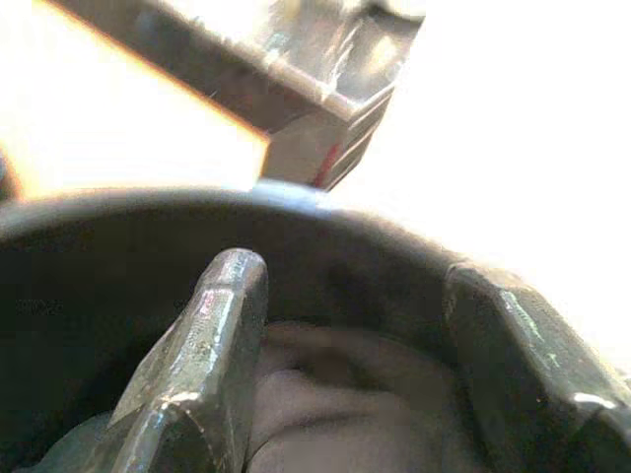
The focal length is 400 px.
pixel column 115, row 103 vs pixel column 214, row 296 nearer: pixel column 214, row 296
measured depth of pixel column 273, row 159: 0.474 m
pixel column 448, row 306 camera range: 0.097 m
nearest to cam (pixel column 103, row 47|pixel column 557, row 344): pixel column 557, row 344
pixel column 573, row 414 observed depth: 0.056 m
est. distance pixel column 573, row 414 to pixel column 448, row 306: 0.043 m
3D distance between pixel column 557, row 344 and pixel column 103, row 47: 0.614 m
